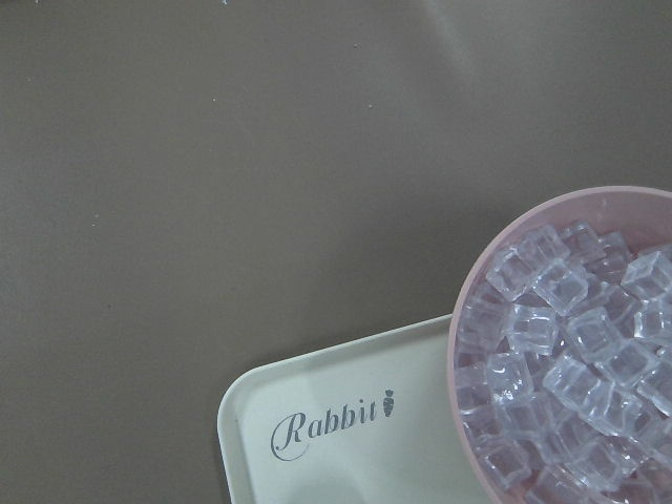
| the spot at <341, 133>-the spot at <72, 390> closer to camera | The spot at <72, 390>. |
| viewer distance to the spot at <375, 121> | 39 cm. |
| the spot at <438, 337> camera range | 34 cm. |
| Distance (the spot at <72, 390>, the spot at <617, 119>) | 45 cm. |
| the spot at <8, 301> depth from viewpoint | 35 cm. |
